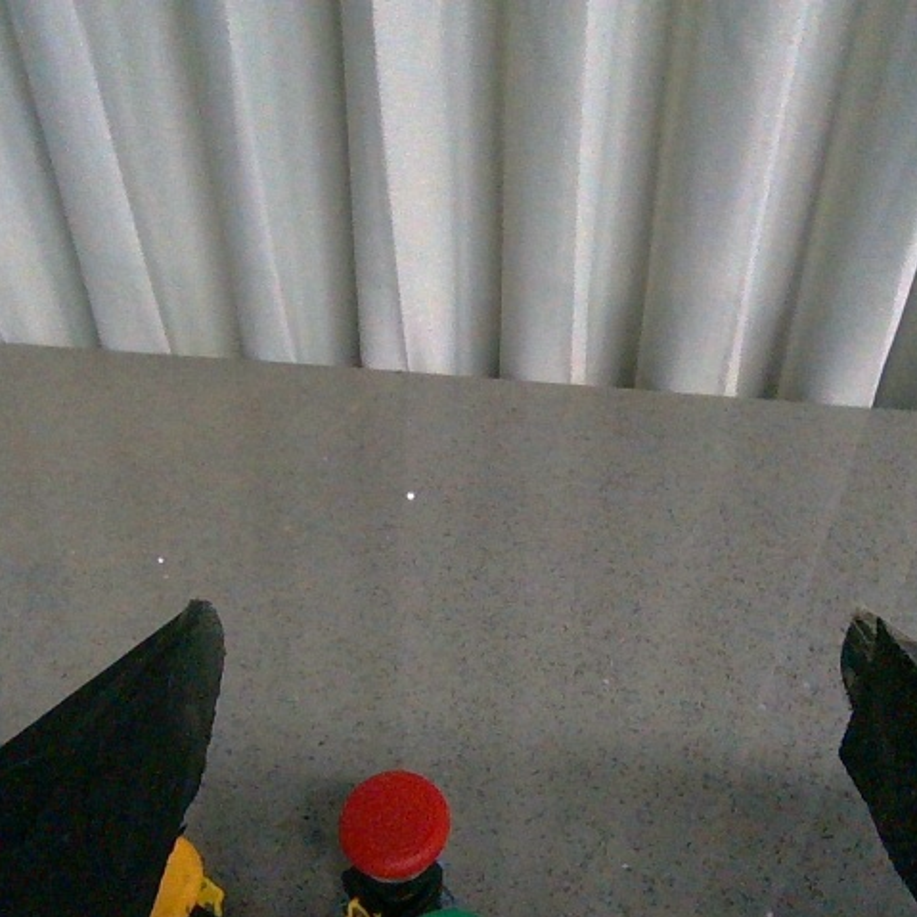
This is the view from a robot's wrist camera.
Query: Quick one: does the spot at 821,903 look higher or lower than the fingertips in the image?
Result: lower
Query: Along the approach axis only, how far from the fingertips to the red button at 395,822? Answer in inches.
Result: ~3.4 in
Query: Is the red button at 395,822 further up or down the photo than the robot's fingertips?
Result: down
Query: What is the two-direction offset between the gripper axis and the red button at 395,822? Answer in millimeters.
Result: 30 mm left, 162 mm down
